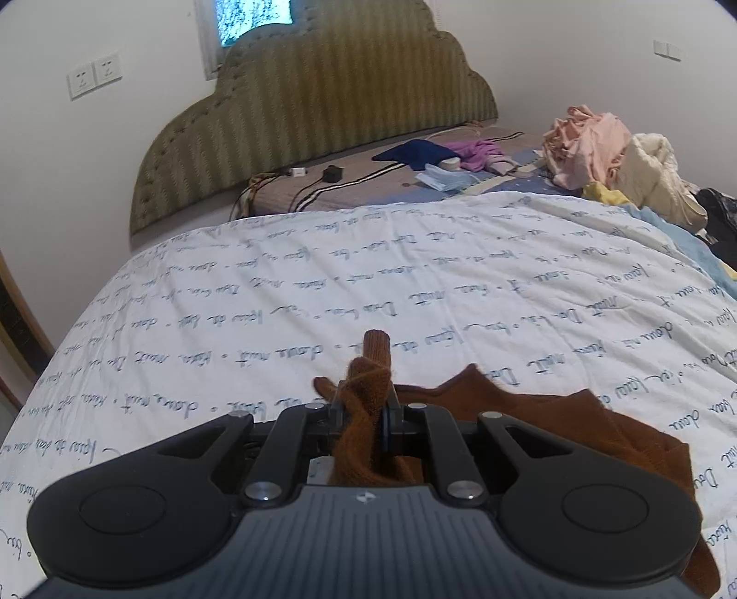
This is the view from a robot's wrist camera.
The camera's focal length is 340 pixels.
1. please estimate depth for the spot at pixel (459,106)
Around 164.0cm.
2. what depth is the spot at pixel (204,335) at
About 38.0cm from the camera.
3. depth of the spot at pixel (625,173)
68.5cm from the camera.
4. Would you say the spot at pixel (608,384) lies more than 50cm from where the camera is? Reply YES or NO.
NO.
